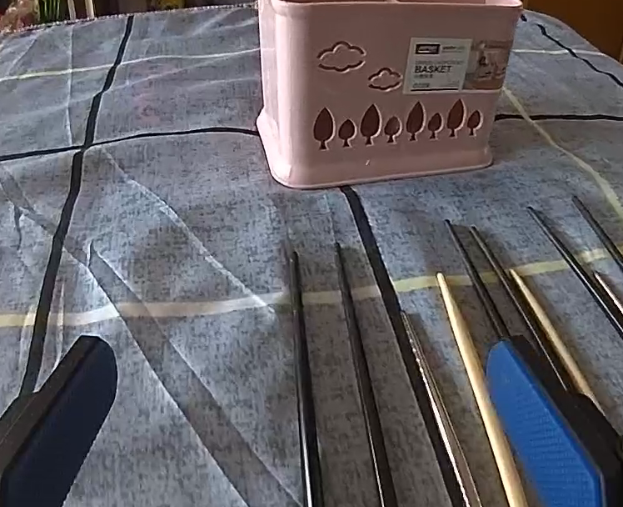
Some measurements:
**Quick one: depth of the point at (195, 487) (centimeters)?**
16.3cm

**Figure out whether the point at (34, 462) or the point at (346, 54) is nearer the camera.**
the point at (34, 462)

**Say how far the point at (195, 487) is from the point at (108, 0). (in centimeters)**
147.4cm

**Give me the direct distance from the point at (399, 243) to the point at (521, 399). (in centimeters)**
16.7cm

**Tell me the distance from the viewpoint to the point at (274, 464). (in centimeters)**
17.2cm

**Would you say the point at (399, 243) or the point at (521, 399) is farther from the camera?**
the point at (399, 243)

